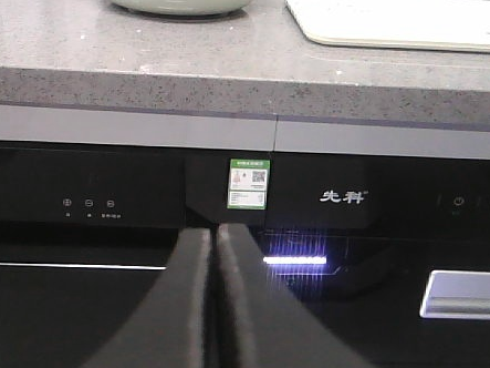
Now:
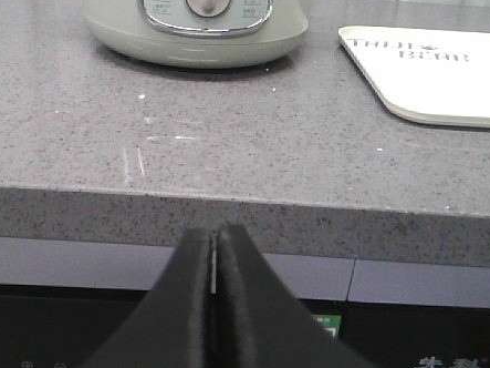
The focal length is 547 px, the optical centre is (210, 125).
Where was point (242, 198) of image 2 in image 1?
[204, 76]
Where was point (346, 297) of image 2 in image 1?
[273, 148]
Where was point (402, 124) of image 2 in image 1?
[315, 45]
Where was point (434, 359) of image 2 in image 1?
[332, 192]
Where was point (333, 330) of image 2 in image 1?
[265, 171]
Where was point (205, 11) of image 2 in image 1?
out of view
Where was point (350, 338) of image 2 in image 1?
[276, 177]
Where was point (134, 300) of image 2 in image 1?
[137, 151]
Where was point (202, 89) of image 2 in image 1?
[181, 27]
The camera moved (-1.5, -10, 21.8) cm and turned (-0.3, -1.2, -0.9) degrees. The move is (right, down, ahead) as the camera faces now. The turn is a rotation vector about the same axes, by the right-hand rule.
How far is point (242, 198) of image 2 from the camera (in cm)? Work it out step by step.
Same point in image 1: (204, 76)
Lens distortion: small
Without the rotation = (204, 76) rotated by (0.3, 1.2, 0.9) degrees = (216, 73)
Parallax in y = 73 - 198 = -125 px
Pixels from centre = 73 - 125 = -52 px
Depth = (focal length * move down - pixels from centre * move ahead) / parallax = (547 * (-10) - (-52) * 21.8) / (-125) = (-5470 - (-1133.6)) / (-125) = -4336.4 / (-125) = 34.7 cm
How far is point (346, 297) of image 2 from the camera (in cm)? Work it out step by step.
Same point in image 1: (273, 148)
Lens distortion: small
Without the rotation = (273, 148) rotated by (0.3, 1.2, 0.9) degrees = (284, 146)
Parallax in y = 146 - 297 = -151 px
Pixels from centre = 146 - 125 = 21 px
Depth = (focal length * move down - pixels from centre * move ahead) / parallax = (547 * (-10) - 21 * 21.8) / (-151) = (-5470 - 457.8) / (-151) = -5927.8 / (-151) = 39.3 cm
